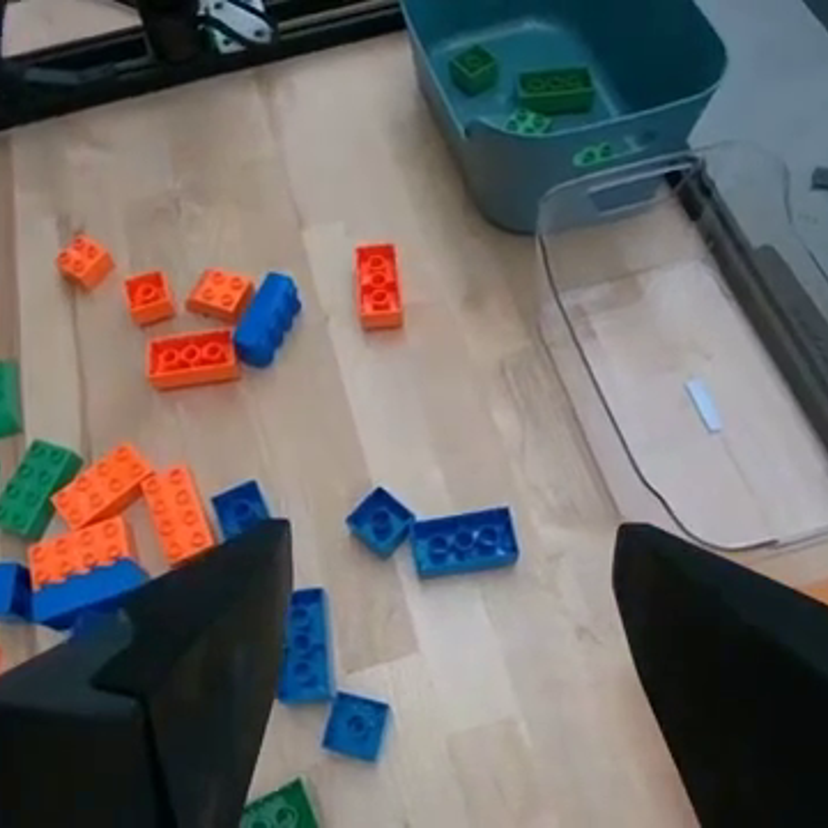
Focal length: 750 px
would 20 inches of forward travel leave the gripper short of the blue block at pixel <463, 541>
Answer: No
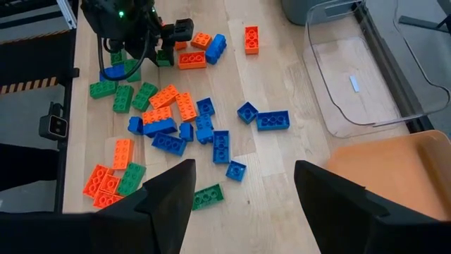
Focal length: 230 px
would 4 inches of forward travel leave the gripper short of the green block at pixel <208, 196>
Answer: Yes
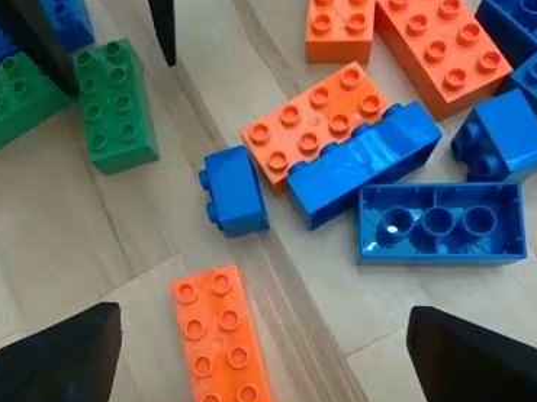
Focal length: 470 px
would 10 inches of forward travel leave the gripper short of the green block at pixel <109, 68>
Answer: No
